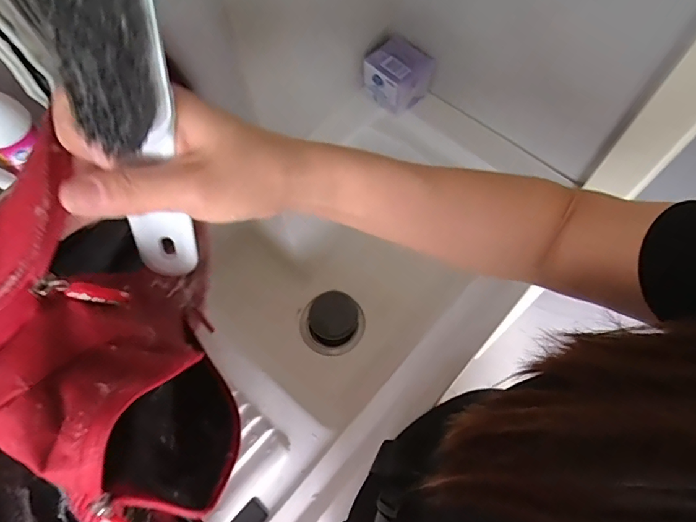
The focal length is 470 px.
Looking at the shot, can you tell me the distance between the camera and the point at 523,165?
0.697 metres

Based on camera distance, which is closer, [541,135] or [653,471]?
[653,471]

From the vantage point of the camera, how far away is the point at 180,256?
0.297m

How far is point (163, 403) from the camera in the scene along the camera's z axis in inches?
12.66

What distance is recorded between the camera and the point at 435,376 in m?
0.541

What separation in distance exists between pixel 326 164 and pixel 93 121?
0.119 meters

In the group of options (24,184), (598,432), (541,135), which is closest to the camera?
(598,432)

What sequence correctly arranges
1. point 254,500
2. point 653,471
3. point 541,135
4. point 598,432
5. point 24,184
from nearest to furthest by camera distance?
point 653,471 → point 598,432 → point 24,184 → point 254,500 → point 541,135

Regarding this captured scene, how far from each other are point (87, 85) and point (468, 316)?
0.435 m

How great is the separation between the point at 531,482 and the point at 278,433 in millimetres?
398

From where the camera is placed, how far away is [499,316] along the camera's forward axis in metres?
0.509

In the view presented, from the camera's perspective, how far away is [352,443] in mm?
535

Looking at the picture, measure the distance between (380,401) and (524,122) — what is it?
422 millimetres

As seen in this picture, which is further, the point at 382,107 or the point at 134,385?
the point at 382,107

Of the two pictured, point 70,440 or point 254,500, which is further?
point 254,500

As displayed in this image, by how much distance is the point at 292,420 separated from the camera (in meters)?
0.561

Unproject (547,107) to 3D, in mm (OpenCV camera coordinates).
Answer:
(259, -198, 610)

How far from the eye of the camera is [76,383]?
222 millimetres

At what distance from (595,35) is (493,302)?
0.974 feet

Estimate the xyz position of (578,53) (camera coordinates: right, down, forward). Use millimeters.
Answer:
(254, -229, 518)

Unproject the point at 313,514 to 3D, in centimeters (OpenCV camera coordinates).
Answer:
(-3.7, 27.4, 50.8)

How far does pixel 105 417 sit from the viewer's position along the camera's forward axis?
209 mm

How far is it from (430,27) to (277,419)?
534 millimetres
